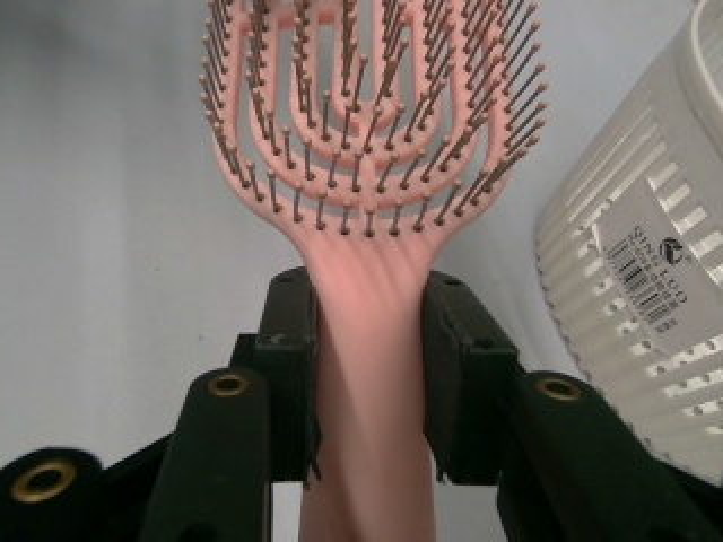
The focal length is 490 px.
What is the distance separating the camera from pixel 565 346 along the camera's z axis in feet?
0.687

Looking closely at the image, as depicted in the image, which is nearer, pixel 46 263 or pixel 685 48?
pixel 685 48

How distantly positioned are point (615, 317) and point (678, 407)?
0.034 metres

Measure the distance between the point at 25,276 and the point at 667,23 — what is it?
419 mm

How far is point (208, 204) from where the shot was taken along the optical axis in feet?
0.689

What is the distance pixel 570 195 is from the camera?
0.201 metres

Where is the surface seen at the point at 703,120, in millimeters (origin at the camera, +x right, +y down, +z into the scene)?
(89, -39, 137)

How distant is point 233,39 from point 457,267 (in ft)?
0.506

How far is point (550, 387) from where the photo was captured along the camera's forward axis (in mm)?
71

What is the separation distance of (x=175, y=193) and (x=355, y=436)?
0.163 m

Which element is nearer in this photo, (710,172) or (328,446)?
(328,446)

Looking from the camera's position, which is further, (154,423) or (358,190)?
(154,423)

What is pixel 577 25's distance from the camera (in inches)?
13.17

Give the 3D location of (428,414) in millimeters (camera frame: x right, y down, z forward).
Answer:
(11, 24, 85)

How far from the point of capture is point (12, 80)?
0.221 m

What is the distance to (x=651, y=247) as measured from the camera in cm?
15.6

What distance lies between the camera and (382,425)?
8.4cm

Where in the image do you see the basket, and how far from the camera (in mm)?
(672, 281), 152 mm
